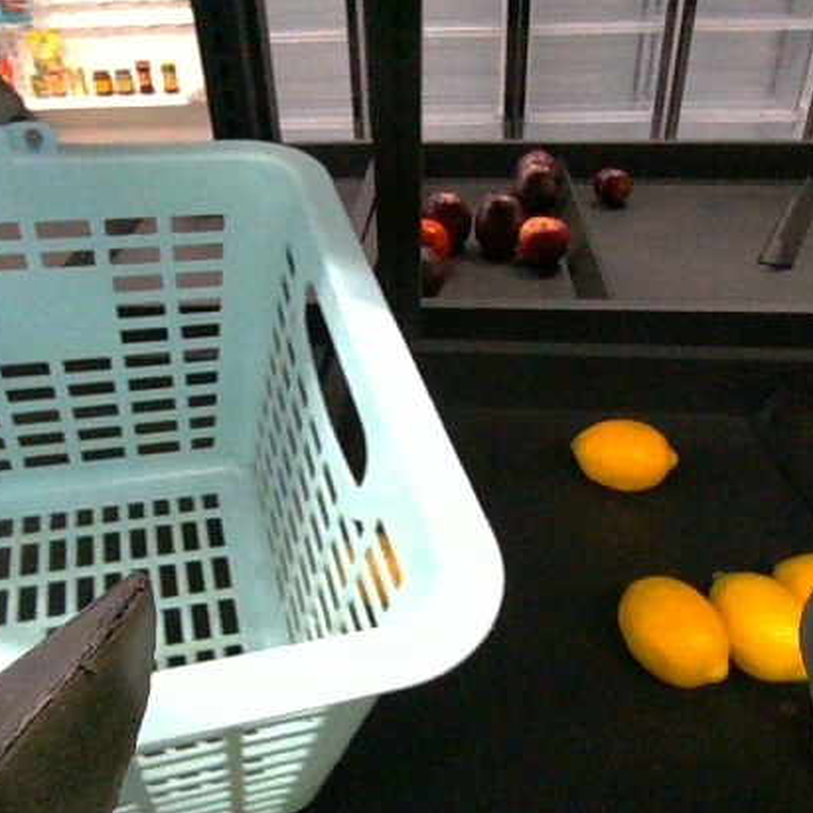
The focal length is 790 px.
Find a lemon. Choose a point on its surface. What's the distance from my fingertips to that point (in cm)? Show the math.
Where the fingertips would meet: at (475, 608), depth ≈ 10.0 cm
Lemon: at (673, 630), depth ≈ 51.0 cm
Ahead = object depth - fingertip depth = 51.0 - 10.0 = 41.0 cm
Right of the fingertips ≈ 16.2 cm
Down from the fingertips ≈ 10.7 cm
Straight-line distance = √(ahead² + right² + down²) = √(41.0² + 16.2² + 10.7²) = 45.4 cm
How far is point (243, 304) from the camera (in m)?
0.393
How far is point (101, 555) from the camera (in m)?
0.407
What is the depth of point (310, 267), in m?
0.316
